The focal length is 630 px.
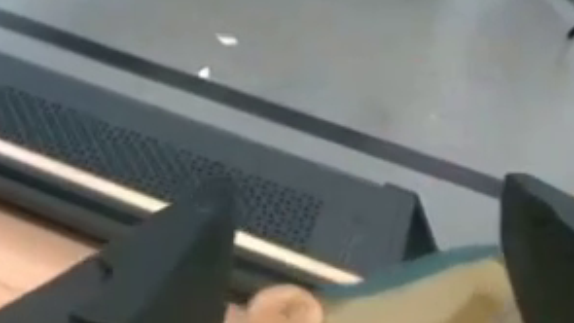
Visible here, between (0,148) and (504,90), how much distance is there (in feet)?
5.75

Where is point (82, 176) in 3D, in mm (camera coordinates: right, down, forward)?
(-106, 7, 334)

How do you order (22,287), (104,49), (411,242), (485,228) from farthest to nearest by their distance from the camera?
(104,49) > (485,228) > (411,242) > (22,287)

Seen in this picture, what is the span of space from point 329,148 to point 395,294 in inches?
57.05

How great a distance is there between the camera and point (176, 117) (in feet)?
2.06

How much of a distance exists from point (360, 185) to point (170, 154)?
0.18m

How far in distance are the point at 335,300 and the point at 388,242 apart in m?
0.41

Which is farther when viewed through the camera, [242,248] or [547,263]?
[242,248]

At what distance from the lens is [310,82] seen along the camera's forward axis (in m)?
1.77

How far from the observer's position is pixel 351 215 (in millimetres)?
574

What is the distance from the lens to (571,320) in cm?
8.4

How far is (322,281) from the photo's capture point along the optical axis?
31.1 centimetres

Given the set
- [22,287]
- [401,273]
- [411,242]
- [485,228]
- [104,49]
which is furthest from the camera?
[104,49]

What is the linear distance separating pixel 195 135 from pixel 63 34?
1.33 metres

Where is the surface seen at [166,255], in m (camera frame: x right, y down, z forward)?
(-0.014, 0.011, 0.075)

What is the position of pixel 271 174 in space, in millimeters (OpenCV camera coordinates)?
(-14, 11, 595)

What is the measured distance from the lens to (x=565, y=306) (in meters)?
0.09

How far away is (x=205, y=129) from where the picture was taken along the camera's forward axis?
62.3 cm

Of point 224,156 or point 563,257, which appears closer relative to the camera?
point 563,257

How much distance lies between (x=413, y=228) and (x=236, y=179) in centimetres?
16.8

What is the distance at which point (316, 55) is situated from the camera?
73.21 inches

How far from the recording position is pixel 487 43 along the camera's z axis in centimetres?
203.9

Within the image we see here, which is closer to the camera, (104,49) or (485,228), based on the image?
(485,228)
